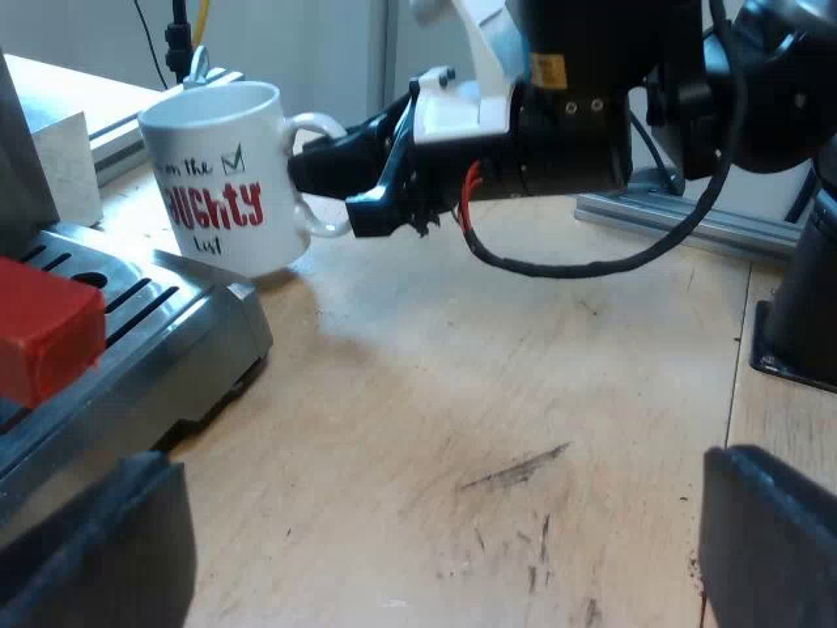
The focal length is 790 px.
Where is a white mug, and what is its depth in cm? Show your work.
Location: (222, 177)
Opposite edges: (227, 83), (283, 267)
Size in pixels = sqrt((283 - 227)^2 + (267 - 83)^2) = 192 px
Physical size: about 11.6 cm
Distance = focal length * physical size / size in pixels = 790 * 11.6 / 192 = 47.7 cm
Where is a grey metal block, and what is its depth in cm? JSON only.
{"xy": [59, 164], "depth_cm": 49.2}
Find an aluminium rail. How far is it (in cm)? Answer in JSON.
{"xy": [752, 233], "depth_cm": 58.1}
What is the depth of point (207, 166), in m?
0.43
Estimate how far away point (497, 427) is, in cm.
41.6
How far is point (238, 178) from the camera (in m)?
0.44
